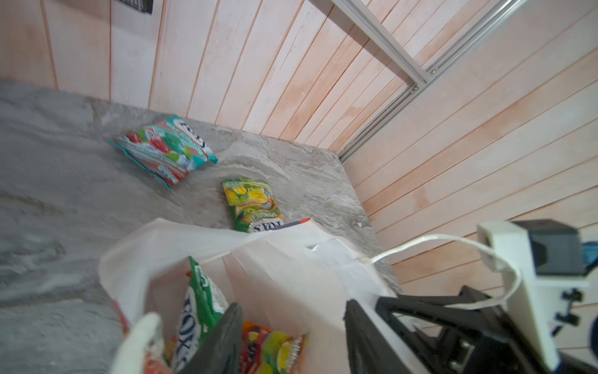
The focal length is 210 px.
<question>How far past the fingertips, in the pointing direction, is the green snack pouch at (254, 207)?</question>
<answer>33.8 cm</answer>
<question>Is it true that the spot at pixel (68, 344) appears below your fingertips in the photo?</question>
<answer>yes</answer>
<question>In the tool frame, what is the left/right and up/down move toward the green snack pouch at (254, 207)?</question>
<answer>left: 8.0 cm and down: 14.4 cm</answer>
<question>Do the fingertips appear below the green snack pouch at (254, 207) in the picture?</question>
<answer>yes</answer>
